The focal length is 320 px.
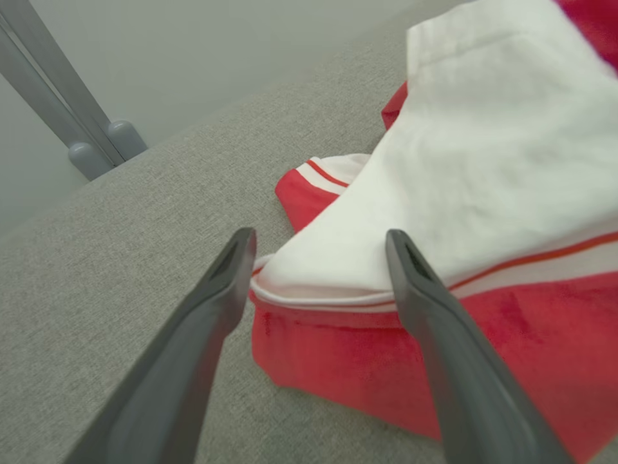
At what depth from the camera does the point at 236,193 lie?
20.7 cm

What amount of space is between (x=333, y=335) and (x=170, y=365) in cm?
6.5

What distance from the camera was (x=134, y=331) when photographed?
16.0 cm

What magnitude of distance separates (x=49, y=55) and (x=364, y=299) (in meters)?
0.515

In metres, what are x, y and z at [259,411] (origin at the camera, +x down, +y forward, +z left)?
(0.076, 0.135, 0.021)

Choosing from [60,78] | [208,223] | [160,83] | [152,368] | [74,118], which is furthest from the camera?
[160,83]

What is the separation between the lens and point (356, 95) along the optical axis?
260mm

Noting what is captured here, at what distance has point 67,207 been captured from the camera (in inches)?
9.02

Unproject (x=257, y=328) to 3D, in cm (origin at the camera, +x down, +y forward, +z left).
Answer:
(4.1, 13.6, 2.2)

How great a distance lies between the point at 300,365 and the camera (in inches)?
4.74

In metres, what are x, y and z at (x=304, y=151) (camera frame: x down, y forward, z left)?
(-0.058, 0.224, 0.003)

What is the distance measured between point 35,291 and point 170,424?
183 millimetres

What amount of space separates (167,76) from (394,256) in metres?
0.547

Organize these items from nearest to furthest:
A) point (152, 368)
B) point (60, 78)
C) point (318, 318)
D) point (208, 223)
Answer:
point (152, 368)
point (318, 318)
point (208, 223)
point (60, 78)

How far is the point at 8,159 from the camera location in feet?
1.370

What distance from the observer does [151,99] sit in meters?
0.505

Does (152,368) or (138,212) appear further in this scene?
(138,212)

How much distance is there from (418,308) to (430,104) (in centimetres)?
8.1

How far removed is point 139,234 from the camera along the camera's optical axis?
0.647 feet

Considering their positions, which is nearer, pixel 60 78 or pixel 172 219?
pixel 172 219

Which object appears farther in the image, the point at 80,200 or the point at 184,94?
the point at 184,94

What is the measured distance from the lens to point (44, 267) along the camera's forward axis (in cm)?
19.2

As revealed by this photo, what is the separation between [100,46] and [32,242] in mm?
348
